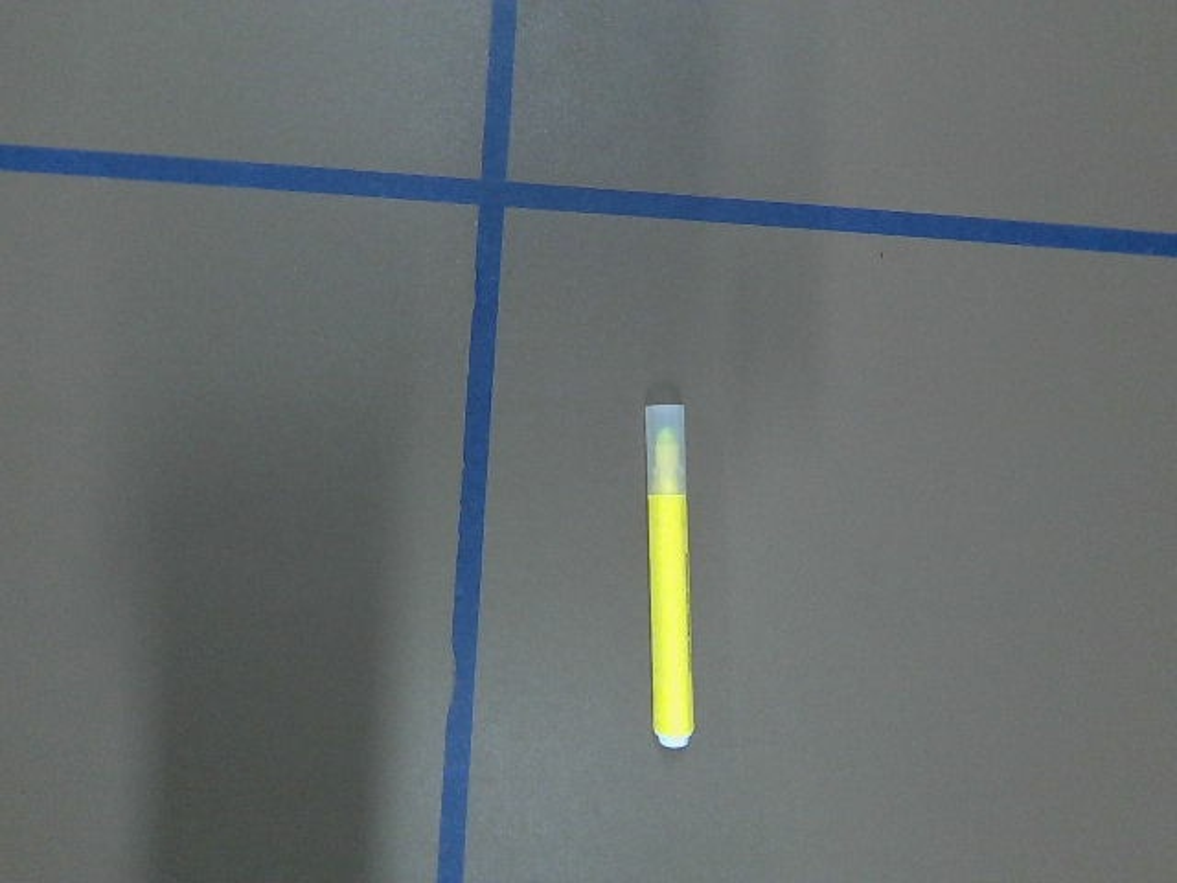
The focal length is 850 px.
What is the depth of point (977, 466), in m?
0.353
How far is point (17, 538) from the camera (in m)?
0.326
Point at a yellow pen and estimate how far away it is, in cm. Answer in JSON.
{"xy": [672, 576], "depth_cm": 33.8}
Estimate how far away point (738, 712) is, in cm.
34.5
